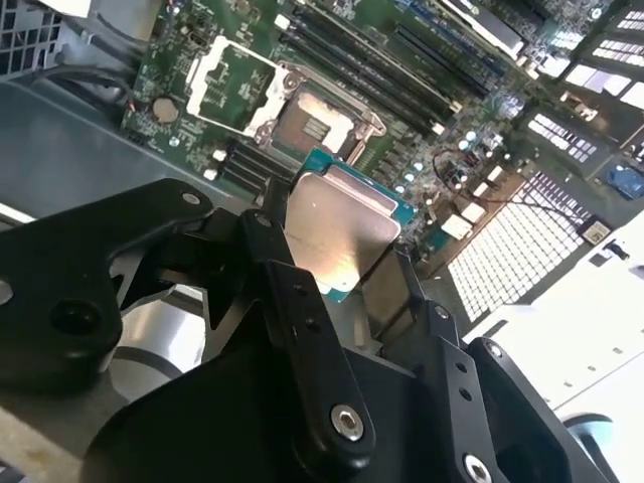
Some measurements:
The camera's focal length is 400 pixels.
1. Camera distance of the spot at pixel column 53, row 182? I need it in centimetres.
Roughly 34.7 centimetres.
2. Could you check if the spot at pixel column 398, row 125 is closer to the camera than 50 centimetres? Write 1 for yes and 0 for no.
1
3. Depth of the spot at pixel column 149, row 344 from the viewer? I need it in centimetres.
I'd estimate 39.3 centimetres.
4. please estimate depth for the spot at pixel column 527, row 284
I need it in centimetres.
Close to 26.3 centimetres.
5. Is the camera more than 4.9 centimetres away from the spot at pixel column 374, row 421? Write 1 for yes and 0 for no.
1
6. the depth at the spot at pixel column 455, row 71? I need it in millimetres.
310 millimetres.
